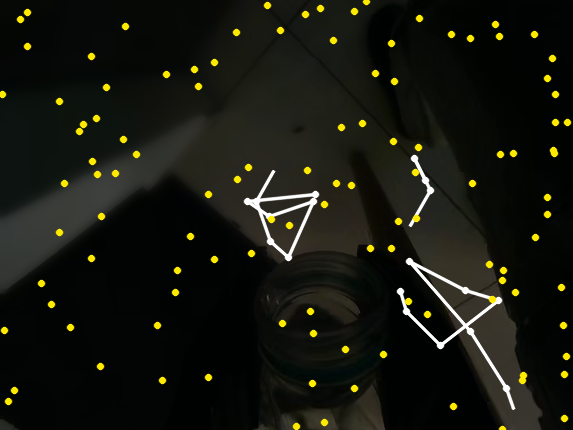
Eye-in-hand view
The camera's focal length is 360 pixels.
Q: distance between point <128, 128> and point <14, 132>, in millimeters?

105

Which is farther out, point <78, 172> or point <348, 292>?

point <78, 172>

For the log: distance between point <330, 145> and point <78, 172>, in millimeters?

434

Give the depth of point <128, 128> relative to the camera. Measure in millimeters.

309

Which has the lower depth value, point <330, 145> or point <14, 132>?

point <14, 132>

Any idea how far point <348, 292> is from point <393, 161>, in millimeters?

539

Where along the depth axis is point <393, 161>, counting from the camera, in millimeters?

594

